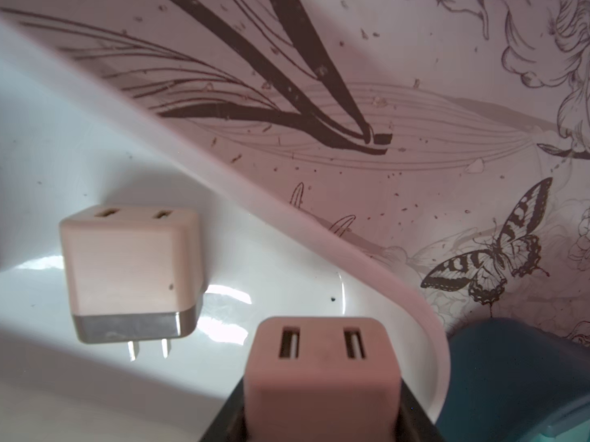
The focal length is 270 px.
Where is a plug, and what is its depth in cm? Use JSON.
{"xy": [322, 380], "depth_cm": 6.8}
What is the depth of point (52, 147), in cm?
10.6
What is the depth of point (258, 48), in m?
0.11
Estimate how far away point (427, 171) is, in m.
0.14
